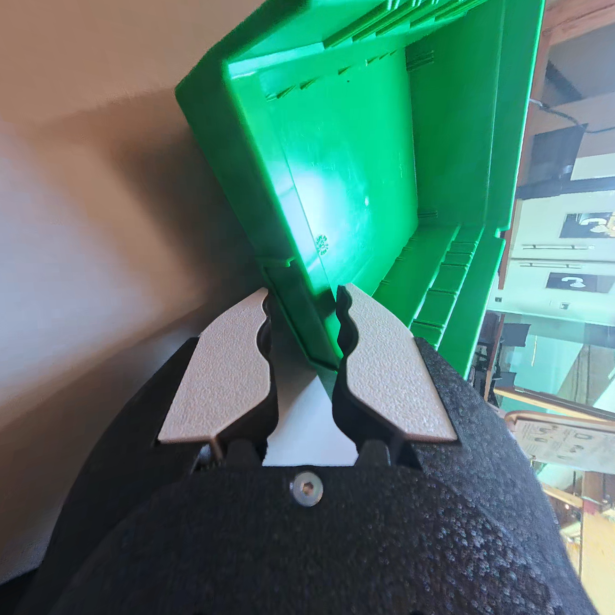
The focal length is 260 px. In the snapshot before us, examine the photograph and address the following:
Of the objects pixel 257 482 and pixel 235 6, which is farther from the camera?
pixel 235 6

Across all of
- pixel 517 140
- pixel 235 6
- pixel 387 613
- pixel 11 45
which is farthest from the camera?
pixel 517 140

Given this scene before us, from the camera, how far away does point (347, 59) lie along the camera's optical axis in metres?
0.153

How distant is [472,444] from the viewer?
6.1cm

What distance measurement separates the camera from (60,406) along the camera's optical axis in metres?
0.095

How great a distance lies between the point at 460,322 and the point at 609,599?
6.436 meters

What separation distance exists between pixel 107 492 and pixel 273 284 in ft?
0.318

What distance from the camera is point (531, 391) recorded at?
4.145 m

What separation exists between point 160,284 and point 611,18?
2.660 metres

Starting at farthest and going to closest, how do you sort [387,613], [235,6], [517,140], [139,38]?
1. [517,140]
2. [235,6]
3. [139,38]
4. [387,613]

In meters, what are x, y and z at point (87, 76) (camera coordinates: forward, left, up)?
(0.087, 0.074, 0.078)

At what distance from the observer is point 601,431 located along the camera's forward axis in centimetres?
59.9

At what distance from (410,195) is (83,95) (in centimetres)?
32.0

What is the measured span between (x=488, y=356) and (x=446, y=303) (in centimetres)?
320.5

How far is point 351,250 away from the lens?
0.741ft

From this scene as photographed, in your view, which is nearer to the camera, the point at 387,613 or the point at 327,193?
the point at 387,613

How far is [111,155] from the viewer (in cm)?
9.5

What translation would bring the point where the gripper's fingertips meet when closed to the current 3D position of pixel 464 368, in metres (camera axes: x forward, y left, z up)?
(0.046, -0.116, -0.054)

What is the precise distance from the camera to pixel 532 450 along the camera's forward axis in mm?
752

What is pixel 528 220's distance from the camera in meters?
4.036

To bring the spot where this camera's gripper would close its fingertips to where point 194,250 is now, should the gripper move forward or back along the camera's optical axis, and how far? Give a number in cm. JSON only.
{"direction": "back", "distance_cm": 2.0}

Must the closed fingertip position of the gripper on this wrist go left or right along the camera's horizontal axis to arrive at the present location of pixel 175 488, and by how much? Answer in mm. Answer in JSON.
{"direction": "left", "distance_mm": 25}

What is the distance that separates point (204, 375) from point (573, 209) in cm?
544.5

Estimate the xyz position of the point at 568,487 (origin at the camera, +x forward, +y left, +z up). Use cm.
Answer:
(474.1, -478.8, -329.9)

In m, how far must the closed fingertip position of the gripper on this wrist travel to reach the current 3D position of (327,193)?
0.085

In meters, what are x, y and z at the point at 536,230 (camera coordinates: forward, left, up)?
(4.088, -3.631, 1.220)

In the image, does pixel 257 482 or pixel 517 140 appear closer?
pixel 257 482
